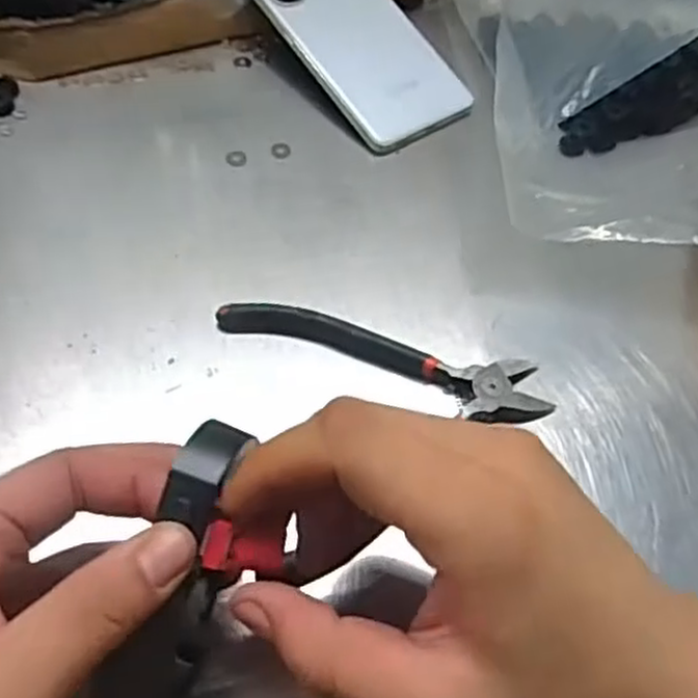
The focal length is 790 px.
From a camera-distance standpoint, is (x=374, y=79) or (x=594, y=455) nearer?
(x=594, y=455)

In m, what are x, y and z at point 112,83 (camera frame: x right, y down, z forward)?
(-0.141, -0.158, 0.468)

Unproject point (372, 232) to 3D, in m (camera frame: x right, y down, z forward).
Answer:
(0.012, -0.061, 0.408)

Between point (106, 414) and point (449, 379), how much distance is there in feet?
0.486

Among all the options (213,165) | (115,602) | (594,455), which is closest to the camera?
(115,602)

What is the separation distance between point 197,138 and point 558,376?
9.29 inches

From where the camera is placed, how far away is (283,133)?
1.460 ft

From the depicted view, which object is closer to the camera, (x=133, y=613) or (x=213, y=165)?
(x=133, y=613)

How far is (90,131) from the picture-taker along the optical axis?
0.440 meters

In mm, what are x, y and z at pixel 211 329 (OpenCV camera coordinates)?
(-64, -9, 369)

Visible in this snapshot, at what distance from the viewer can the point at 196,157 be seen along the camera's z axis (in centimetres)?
43.1

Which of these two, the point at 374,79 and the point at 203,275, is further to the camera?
the point at 374,79

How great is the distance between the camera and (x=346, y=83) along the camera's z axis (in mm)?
452

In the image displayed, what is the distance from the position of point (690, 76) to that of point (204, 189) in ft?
0.999

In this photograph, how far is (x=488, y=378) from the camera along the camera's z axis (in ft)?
1.144

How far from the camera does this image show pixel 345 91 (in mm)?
449

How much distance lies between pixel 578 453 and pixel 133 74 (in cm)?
34.0

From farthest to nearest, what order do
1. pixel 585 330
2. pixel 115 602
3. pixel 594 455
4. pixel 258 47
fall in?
pixel 258 47 > pixel 585 330 > pixel 594 455 > pixel 115 602

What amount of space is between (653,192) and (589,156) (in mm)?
59

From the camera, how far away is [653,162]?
1.410 feet

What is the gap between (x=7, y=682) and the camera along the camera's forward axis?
182 mm

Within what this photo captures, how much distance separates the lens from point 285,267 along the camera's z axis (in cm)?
39.4

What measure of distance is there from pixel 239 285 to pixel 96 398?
0.089m
